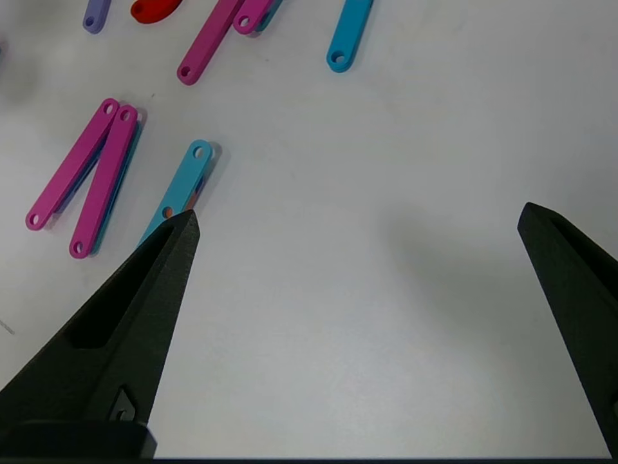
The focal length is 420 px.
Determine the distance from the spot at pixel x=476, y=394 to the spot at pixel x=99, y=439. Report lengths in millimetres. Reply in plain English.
The distance of the spot at pixel x=476, y=394 from the spot at pixel x=99, y=439 is about 220 mm.
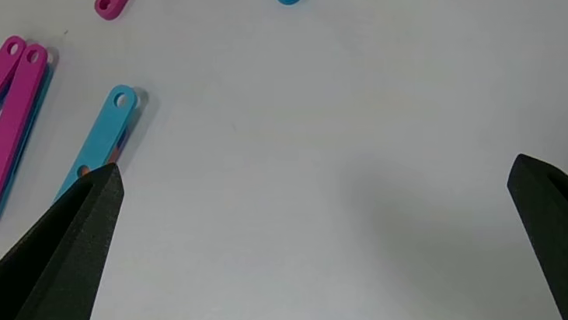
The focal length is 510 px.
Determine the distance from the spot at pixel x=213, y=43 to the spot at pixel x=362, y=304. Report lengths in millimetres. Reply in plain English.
The distance of the spot at pixel x=213, y=43 from the spot at pixel x=362, y=304 is about 181 mm.
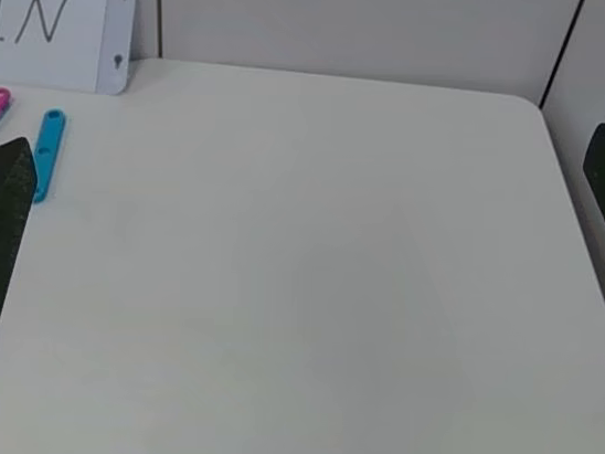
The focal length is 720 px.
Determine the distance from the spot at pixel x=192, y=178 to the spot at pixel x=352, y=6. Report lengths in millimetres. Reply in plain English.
The distance of the spot at pixel x=192, y=178 from the spot at pixel x=352, y=6 is about 233 mm.
